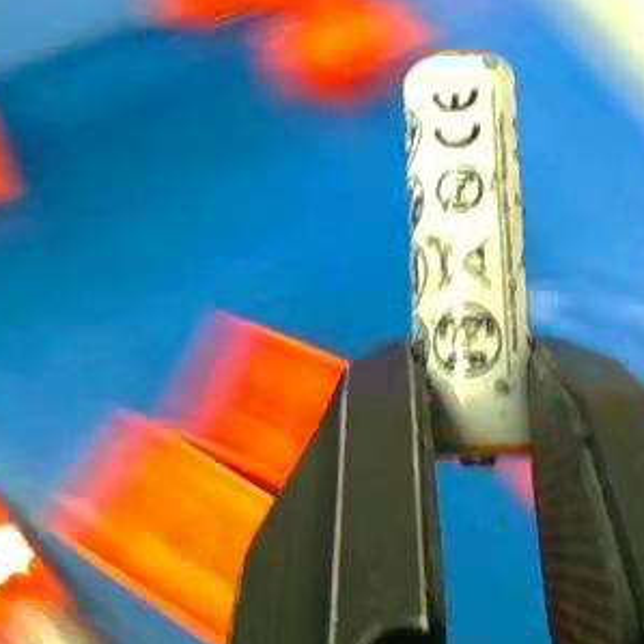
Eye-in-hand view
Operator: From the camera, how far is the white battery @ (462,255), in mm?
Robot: 99
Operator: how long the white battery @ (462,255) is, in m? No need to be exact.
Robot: 0.05
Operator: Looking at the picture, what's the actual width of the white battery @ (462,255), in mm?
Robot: 13
